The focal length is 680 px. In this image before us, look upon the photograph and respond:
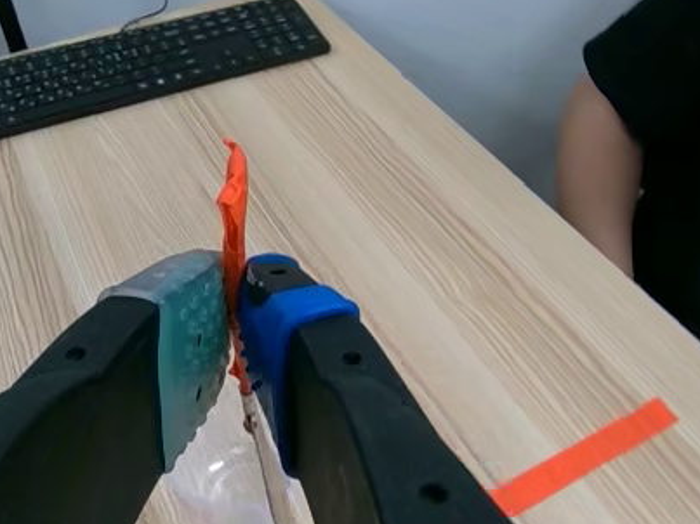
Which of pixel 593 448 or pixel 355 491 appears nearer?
pixel 355 491

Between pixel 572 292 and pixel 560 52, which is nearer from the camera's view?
pixel 572 292

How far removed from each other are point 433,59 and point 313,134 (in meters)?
0.32

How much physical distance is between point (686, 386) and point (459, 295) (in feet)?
0.56

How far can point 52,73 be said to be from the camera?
685 mm

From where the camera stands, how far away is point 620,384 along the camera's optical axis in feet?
1.63

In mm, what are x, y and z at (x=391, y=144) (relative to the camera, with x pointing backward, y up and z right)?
(-660, 113, 39)

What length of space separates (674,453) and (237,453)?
0.952 ft

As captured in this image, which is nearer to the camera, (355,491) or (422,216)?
(355,491)

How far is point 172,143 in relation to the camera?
0.65m

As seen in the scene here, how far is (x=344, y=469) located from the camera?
0.08 metres

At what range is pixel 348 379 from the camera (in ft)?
0.28

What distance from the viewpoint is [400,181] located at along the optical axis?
2.055ft

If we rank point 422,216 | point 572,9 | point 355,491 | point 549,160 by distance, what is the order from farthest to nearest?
point 549,160 > point 572,9 > point 422,216 > point 355,491

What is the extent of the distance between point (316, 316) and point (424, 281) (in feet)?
1.49

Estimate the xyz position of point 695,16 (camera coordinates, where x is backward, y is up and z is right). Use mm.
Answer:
(-605, 213, 298)

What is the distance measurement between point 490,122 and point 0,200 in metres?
0.65

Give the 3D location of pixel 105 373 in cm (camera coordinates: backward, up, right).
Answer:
(-8.3, -1.4, -3.1)

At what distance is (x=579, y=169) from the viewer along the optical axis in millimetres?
724

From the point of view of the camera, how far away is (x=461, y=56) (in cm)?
89.8

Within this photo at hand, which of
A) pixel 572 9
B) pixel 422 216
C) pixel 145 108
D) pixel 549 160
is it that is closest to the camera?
pixel 422 216

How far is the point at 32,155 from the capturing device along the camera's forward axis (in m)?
0.62

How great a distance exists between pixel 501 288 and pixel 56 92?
474 mm
